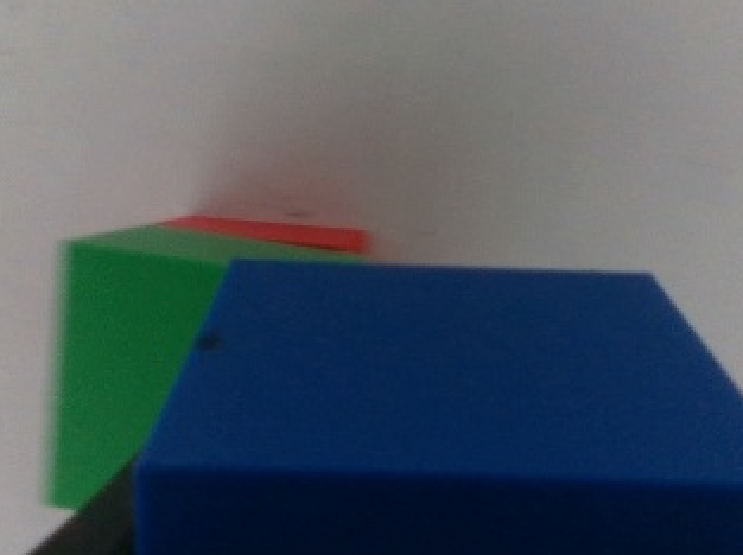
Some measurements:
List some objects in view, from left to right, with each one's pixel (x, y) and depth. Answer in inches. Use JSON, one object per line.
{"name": "green block", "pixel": [136, 302], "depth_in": 6.9}
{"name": "red block", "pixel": [345, 240], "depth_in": 11.2}

